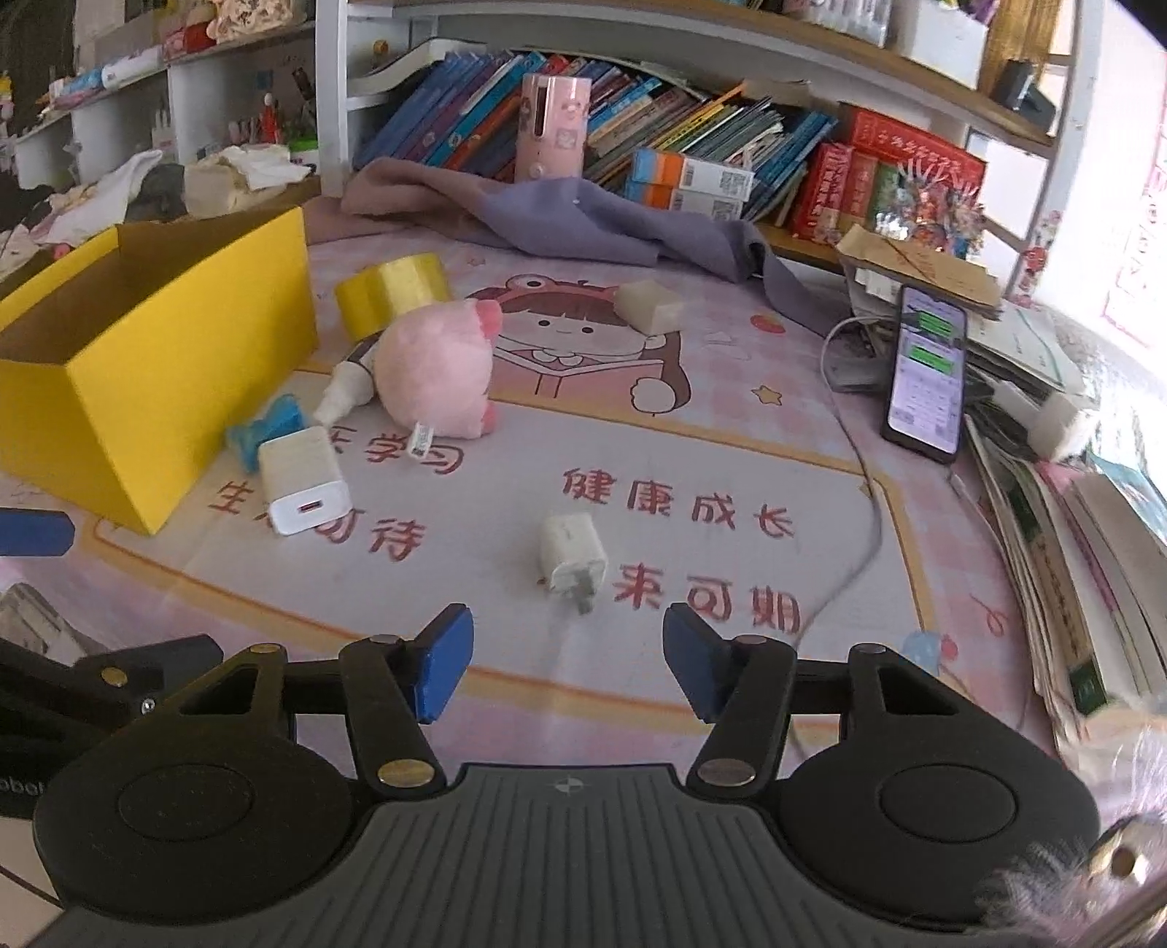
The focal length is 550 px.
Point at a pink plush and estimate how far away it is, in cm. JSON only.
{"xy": [435, 354], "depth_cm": 28.1}
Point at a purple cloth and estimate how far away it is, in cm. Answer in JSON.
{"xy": [569, 219], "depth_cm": 52.5}
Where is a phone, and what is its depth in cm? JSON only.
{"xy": [925, 396], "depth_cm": 37.3}
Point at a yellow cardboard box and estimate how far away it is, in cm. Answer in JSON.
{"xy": [152, 340], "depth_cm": 21.6}
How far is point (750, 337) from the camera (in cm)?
46.8
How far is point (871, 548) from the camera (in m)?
0.293
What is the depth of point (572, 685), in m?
0.222
